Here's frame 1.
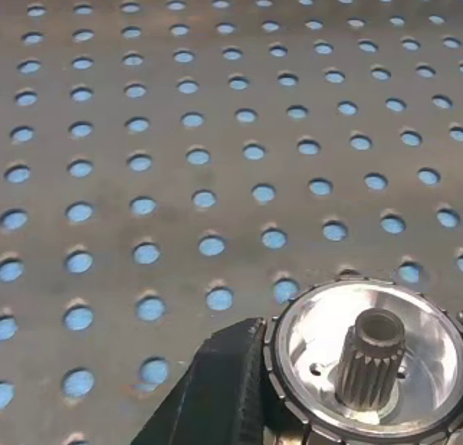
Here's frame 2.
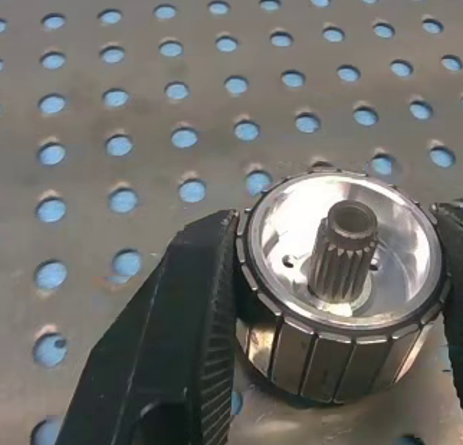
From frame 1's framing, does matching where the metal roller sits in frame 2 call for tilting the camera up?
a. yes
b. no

b.

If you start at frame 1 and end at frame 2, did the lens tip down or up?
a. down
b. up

a.

